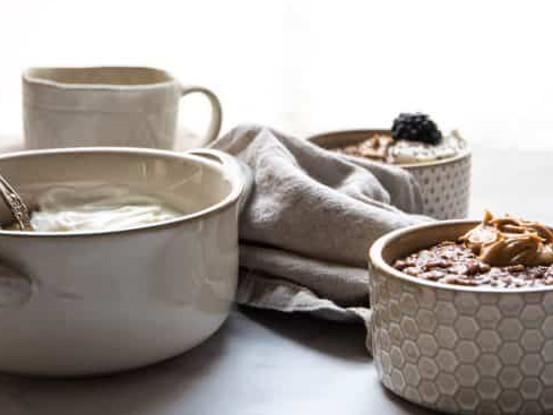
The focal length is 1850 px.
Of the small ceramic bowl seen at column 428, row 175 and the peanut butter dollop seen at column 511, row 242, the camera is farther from the small ceramic bowl.
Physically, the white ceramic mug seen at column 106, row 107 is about 13 cm in length.
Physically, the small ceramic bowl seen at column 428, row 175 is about 11 cm in length.
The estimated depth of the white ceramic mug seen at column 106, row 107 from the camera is 126 cm.
